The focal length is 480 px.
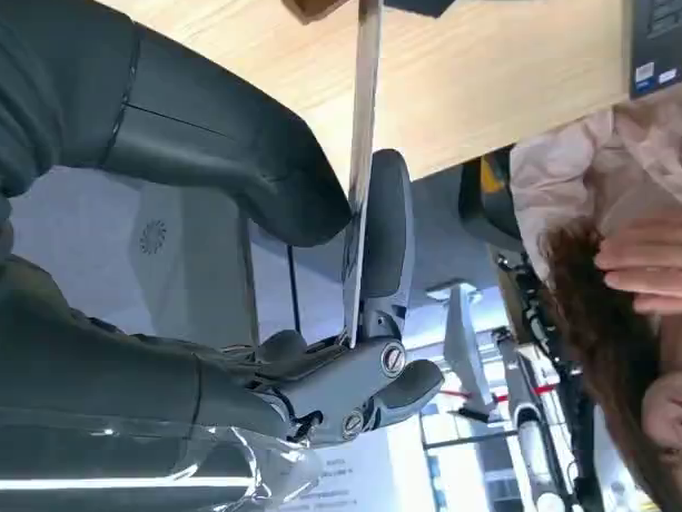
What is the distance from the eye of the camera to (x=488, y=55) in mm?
469

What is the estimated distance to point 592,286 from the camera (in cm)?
75.9

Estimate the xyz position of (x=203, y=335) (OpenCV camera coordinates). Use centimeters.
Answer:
(-30.9, 17.9, 108.1)

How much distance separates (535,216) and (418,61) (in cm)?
47.2

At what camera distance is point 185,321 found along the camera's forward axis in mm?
1066

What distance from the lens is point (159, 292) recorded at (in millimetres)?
1134

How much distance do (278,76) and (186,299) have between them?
0.745 metres

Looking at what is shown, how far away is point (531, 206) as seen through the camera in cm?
83.3

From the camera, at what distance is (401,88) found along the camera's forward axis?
1.608 ft

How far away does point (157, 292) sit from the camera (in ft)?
3.730

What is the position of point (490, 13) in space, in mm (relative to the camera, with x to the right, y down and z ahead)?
(133, -216, 426)

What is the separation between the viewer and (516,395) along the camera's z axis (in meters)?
1.704

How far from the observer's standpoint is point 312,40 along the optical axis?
41.7 cm

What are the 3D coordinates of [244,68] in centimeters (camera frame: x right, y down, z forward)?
(-8.7, -16.8, 43.2)
